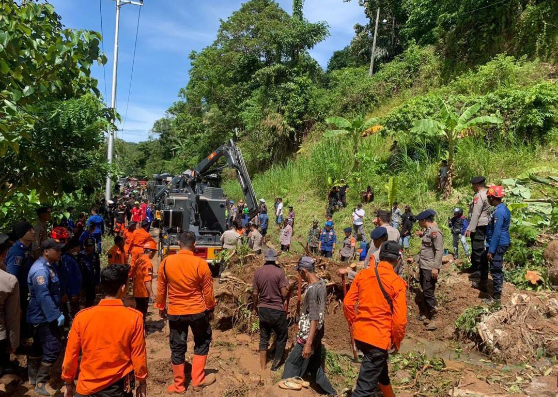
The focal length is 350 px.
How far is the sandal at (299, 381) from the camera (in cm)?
408.6
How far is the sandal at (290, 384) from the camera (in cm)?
403.5
